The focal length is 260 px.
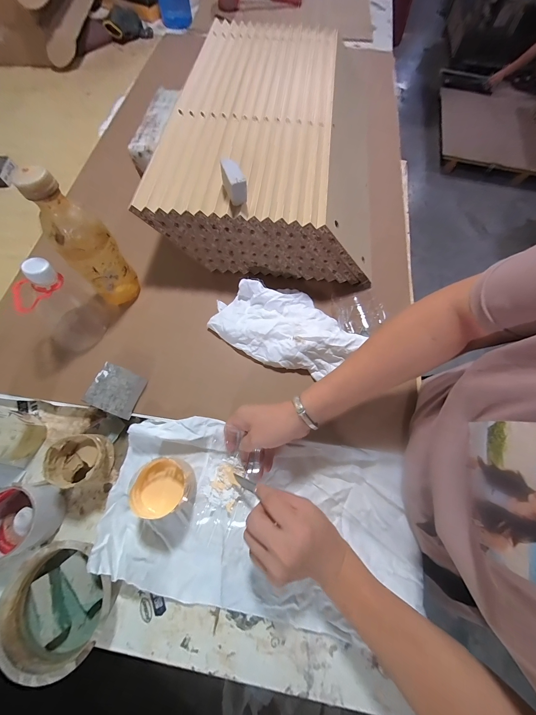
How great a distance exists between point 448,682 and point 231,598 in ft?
0.77

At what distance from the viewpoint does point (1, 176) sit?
22.83 inches

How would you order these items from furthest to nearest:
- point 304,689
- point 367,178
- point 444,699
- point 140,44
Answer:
point 140,44, point 367,178, point 304,689, point 444,699

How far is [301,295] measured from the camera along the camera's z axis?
470mm

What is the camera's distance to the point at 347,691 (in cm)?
30.9

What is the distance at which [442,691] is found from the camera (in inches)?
8.88

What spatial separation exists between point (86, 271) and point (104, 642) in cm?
49.0

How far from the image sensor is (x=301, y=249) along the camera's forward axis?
1.433ft

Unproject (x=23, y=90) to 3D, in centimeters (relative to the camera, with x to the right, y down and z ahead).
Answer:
(-65.6, -71.7, 70.1)

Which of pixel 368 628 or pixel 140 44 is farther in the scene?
pixel 140 44

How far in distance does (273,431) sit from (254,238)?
0.30 metres

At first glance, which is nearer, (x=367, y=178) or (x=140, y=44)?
(x=367, y=178)

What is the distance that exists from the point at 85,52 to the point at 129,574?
4.512ft

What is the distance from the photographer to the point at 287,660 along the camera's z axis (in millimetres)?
317

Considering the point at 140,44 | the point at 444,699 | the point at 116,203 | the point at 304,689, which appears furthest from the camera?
the point at 140,44

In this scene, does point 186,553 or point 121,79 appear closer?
point 186,553

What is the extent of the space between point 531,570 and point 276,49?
101.6cm

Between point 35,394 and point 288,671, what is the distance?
52.0cm

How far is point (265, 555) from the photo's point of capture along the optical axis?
10.77 inches

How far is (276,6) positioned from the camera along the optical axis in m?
1.04

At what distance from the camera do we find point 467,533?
0.24 metres

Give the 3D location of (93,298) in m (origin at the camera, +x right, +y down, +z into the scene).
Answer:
(-0.292, -0.098, 0.435)

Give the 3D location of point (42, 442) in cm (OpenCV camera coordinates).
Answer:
(-34.9, 13.1, 40.2)
